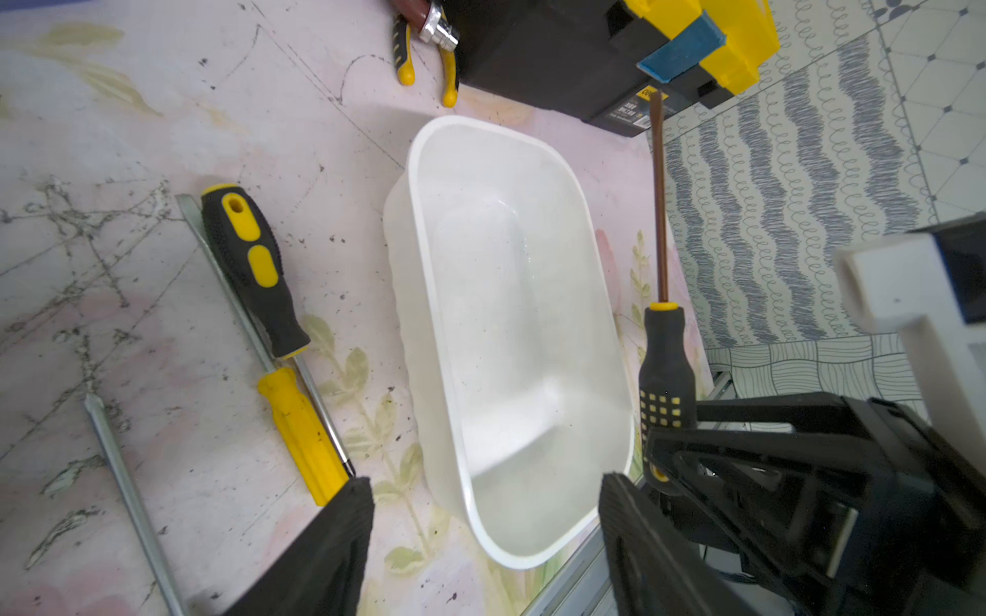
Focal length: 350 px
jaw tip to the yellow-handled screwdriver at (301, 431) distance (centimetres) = 12.1
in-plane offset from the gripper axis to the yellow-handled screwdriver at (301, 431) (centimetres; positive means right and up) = -9.2, -4.5
